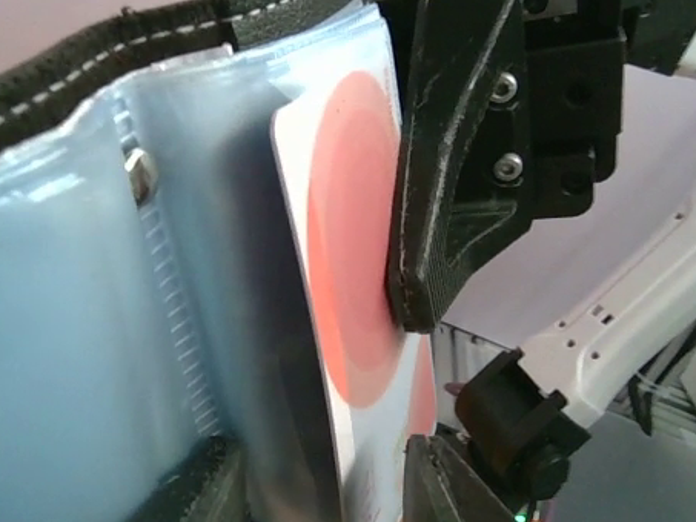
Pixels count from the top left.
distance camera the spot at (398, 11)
It's about 5.5 inches away.
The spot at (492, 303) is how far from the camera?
The camera is 30.7 inches from the spot at (492, 303).
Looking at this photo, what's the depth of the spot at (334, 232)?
Depth: 3.3 inches.
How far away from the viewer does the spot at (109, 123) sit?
Estimated at 2.4 inches.
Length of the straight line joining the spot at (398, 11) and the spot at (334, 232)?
About 3.1 inches.
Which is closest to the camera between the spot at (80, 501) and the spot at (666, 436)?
The spot at (80, 501) is the nearer one.
